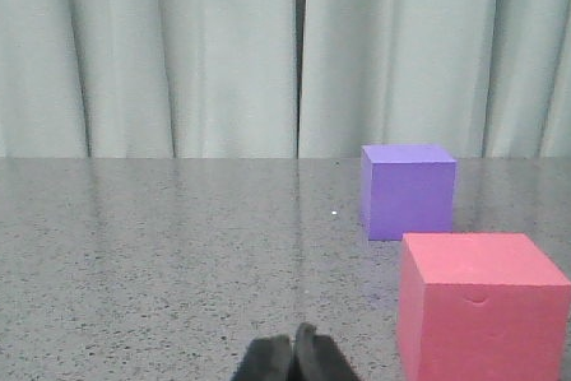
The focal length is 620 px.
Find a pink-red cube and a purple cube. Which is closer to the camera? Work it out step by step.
Pink-red cube: at (486, 300), depth ≈ 25.1 cm
Purple cube: at (407, 196), depth ≈ 45.2 cm
Depths: 25.1 < 45.2
Closer to the camera: pink-red cube
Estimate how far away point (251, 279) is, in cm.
39.8
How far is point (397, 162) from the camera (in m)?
0.444
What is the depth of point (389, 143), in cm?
71.9
